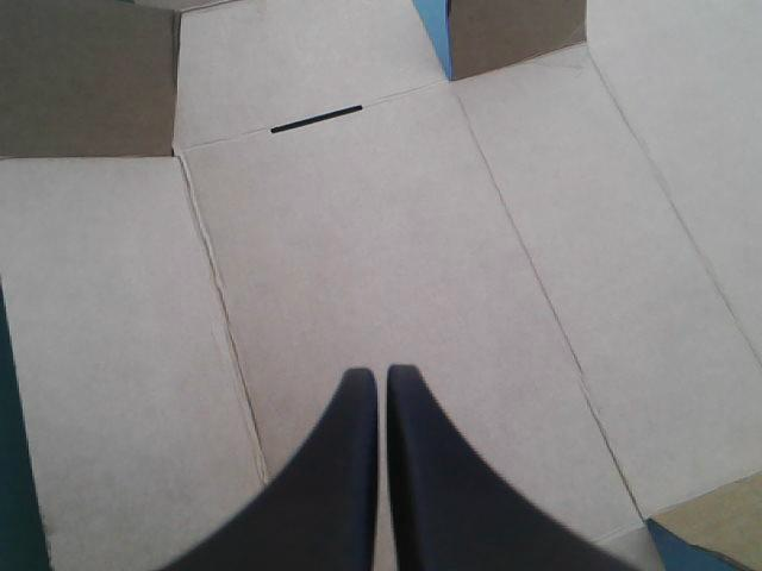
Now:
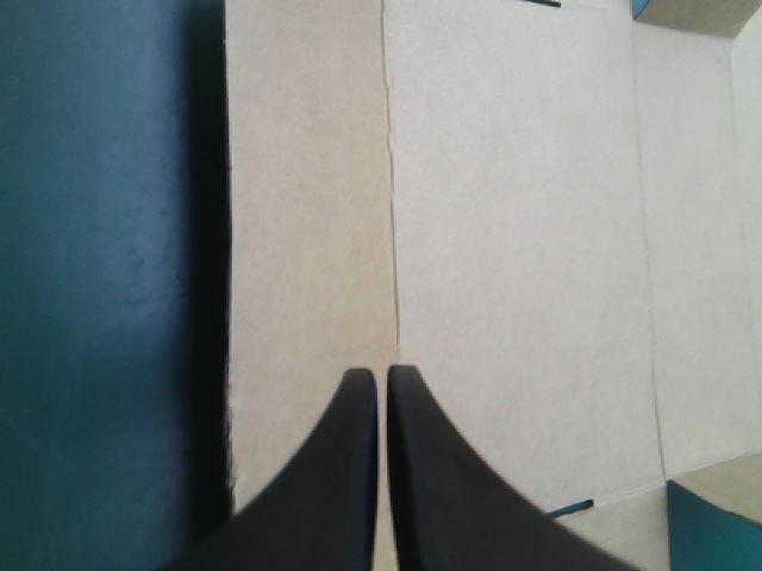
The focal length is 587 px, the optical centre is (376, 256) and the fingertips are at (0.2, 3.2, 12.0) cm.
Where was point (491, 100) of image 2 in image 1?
[310, 212]
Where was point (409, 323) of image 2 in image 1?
[268, 429]
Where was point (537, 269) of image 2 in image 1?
[402, 340]
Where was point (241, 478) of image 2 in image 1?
out of view
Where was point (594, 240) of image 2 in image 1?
[465, 293]
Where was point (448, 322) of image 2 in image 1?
[310, 417]
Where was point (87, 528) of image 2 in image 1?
out of view
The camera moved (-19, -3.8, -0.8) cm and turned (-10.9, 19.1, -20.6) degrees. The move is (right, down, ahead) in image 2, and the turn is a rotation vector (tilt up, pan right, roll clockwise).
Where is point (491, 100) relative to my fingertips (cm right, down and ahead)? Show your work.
Same point in image 1: (310, 212)
Lens distortion: small
Corrected for the turn = (310, 212) rotated by (10.9, -19.1, 20.6) degrees = (138, 26)
Disparity in x = 138 - 491 = -353 px
Pixels from centre = 138 - 376 = -238 px
Depth = (focal length * move right - pixels from centre * move ahead) / disparity = (587 * (-19) - (-238) * (-0.8)) / (-353) = (-11153 - 190.4) / (-353) = -11343.4 / (-353) = 32.1 cm
Right of the camera = (x - centre x) * depth / focal length = (491 - 376) * 32.1 / 587 = 6.3 cm
Down from the camera = (y - centre y) * depth / focal length = (100 - 256) * 32.1 / 587 = -8.5 cm
Offset = (right, down, depth) - fingertips = (6.3, -8.5, 32.1) - (0.2, 3.2, 12.0) = (6.1, -11.7, 20.1) cm
Would the fingertips close on that exact spot? no
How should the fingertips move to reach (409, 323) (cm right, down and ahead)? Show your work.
Same point in image 1: (268, 429)
Lens distortion: small
Corrected for the turn = (268, 429) rotated by (10.9, -19.1, 20.6) degrees = (12, 239)
Disparity in x = 12 - 409 = -397 px
Pixels from centre = 12 - 376 = -364 px
Depth = (focal length * move right - pixels from centre * move ahead) / disparity = (587 * (-19) - (-364) * (-0.8)) / (-397) = (-11153 - 291.2) / (-397) = -11444.2 / (-397) = 28.8 cm
Right of the camera = (x - centre x) * depth / focal length = (409 - 376) * 28.8 / 587 = 1.6 cm
Down from the camera = (y - centre y) * depth / focal length = (323 - 256) * 28.8 / 587 = 3.3 cm
Offset = (right, down, depth) - fingertips = (1.6, 3.3, 28.8) - (0.2, 3.2, 12.0) = (1.4, 0.1, 16.8) cm
Would the fingertips close on that exact spot? no
